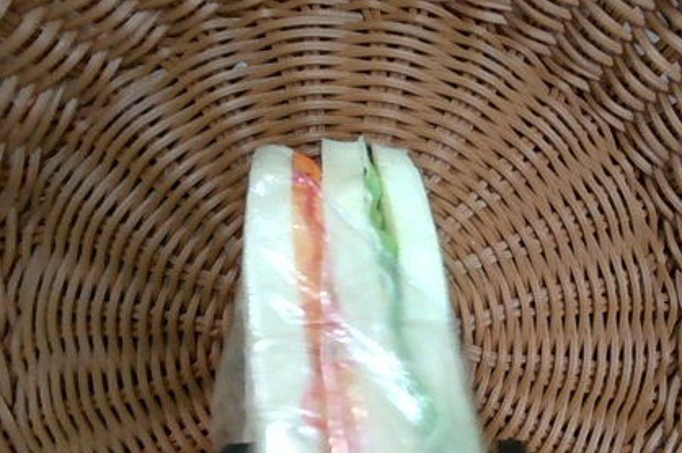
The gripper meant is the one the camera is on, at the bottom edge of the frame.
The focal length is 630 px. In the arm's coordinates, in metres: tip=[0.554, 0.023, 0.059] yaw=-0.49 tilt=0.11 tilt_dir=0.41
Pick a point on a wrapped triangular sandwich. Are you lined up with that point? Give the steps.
Wrapped triangular sandwich: pixel (354, 388)
Where the gripper would land: (368, 438)
Gap right in the image ≈ -0.003 m
Gap up in the image ≈ 0.020 m
Image right, in the arm's axes = (cos(yaw), sin(yaw)) = (cos(-0.49), sin(-0.49)) = (0.882, -0.471)
Image up, in the arm's axes = (-sin(yaw), cos(yaw)) = (0.471, 0.882)
Move = gap right × image right + gap up × image up = -0.003 × (0.882, -0.471) + 0.020 × (0.471, 0.882) = (0.007, 0.019) m
Goal = tip + move = (0.554, 0.023) + (0.007, 0.019) = (0.561, 0.042) m
Length of the move = √(0.007² + 0.019²) = 0.02025 m
Lined up (within 0.02 m)? 0.02025 ≥ 0.02, so no
